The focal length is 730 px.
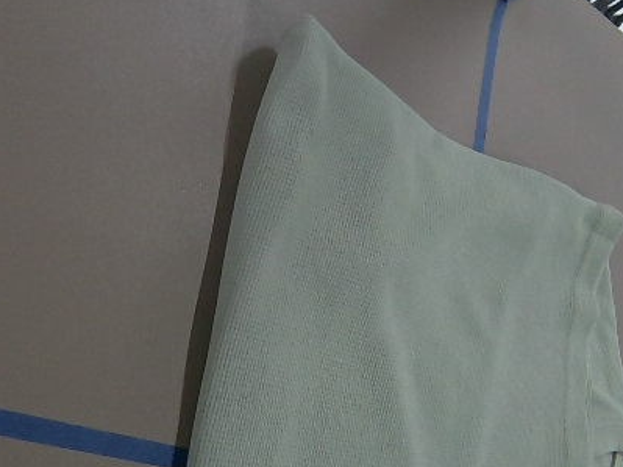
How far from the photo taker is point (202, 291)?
0.34 meters

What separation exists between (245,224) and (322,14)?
0.447ft

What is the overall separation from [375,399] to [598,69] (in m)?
0.35

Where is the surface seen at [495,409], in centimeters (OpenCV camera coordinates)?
(11.5, 11.0, 45.5)

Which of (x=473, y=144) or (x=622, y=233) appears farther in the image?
(x=622, y=233)

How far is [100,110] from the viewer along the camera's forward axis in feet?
1.05

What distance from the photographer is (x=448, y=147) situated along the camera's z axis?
0.46 metres

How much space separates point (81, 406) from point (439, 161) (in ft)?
0.87

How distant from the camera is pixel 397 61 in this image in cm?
45.0

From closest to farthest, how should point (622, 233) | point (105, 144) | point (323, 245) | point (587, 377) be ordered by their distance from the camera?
point (105, 144), point (323, 245), point (587, 377), point (622, 233)

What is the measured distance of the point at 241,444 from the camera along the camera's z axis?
0.34 m

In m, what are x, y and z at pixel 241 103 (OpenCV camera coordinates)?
(-0.036, -0.065, 0.371)

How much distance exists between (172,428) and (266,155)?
144mm

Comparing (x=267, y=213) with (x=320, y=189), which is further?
(x=320, y=189)

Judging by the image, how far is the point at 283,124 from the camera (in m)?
0.38

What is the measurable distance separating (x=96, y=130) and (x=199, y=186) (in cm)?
5.5

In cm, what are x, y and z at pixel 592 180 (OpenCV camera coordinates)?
(21.1, -3.9, 56.8)

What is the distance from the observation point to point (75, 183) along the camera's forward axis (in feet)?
1.01

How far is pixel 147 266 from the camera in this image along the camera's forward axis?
0.32m

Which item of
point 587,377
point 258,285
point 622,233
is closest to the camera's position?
point 258,285

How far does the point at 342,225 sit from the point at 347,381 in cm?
8.4

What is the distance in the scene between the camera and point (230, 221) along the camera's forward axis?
355mm

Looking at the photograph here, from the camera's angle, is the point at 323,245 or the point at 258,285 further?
the point at 323,245
